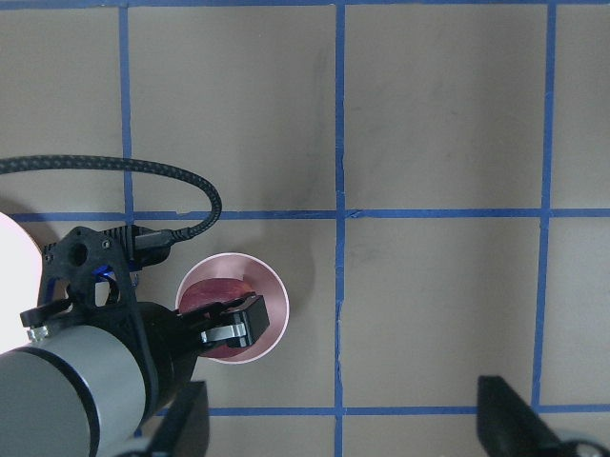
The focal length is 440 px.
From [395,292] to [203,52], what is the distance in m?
0.349

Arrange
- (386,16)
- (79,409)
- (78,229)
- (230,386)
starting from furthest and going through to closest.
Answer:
1. (230,386)
2. (386,16)
3. (78,229)
4. (79,409)

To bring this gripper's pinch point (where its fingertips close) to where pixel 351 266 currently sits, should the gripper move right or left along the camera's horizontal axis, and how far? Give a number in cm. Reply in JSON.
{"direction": "right", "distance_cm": 4.0}

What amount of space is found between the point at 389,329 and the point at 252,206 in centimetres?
21.7

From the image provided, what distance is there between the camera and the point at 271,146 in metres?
0.502

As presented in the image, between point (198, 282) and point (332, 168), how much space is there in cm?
19.4

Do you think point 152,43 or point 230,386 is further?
point 230,386

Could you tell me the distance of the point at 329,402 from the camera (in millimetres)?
532

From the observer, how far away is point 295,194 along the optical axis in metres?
0.508

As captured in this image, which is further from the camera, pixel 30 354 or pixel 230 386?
pixel 230 386

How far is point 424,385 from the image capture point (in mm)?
529

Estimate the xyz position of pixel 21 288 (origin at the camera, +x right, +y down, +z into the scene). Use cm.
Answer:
(-33.0, 6.8, 51.1)

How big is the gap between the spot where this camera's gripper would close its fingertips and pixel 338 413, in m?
0.408

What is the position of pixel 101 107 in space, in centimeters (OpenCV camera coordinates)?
(-23.1, -13.9, 49.8)

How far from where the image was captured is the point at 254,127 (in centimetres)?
50.0

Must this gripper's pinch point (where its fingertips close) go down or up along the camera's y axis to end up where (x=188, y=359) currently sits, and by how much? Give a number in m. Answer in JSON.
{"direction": "down", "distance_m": 0.029}

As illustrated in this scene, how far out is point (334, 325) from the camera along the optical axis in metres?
0.522

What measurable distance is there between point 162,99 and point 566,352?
0.556 metres

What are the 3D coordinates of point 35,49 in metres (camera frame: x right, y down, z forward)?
(-0.303, -0.203, 0.492)

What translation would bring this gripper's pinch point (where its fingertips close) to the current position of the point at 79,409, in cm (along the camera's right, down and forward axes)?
(-12.3, 3.0, 5.5)

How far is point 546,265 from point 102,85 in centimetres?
54.8

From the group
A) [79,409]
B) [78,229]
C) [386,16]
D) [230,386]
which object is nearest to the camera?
[79,409]

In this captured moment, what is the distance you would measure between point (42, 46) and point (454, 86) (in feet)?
1.518

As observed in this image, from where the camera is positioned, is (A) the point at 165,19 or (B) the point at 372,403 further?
(B) the point at 372,403

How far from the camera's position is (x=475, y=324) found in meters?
0.521

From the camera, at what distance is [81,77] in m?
0.495

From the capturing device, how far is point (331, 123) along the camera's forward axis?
1.640 ft
